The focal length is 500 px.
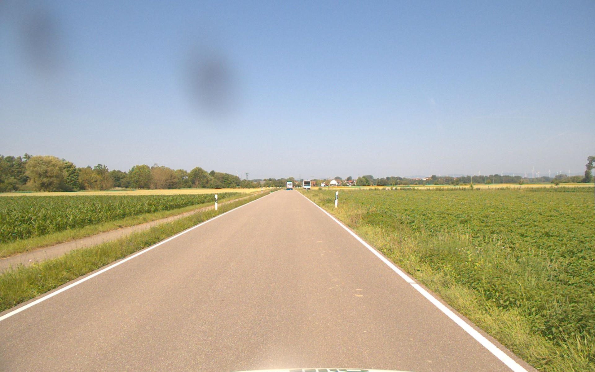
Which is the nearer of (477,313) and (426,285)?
(477,313)

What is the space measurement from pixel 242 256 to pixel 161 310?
4.34 m

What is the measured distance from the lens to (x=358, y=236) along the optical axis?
14.3 meters

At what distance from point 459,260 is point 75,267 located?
687 cm

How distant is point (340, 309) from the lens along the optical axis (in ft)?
20.0

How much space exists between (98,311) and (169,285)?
150 cm

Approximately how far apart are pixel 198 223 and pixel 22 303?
1346 centimetres

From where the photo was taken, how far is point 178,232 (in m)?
17.0

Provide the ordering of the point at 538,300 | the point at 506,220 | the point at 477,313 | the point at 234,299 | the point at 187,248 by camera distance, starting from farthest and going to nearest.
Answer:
the point at 506,220, the point at 187,248, the point at 234,299, the point at 477,313, the point at 538,300

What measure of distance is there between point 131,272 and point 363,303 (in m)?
4.82

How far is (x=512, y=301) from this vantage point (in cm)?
580

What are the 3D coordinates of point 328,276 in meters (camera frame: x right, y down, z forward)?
(0.43, 1.46, 8.17)

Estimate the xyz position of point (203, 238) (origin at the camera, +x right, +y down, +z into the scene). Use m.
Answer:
(-2.89, 1.54, 14.61)

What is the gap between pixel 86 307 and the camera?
657 cm

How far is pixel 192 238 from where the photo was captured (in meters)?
14.8

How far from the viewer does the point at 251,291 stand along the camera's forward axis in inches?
280

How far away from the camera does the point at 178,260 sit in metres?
10.4

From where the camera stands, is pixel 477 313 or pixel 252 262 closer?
pixel 477 313

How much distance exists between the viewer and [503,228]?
15.1 meters

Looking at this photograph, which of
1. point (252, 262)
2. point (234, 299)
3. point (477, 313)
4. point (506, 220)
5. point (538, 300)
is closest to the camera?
point (538, 300)

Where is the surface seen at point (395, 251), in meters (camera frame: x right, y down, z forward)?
(2.01, 1.41, 10.74)

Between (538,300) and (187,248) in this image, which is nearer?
(538,300)

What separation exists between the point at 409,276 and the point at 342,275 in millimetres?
1110
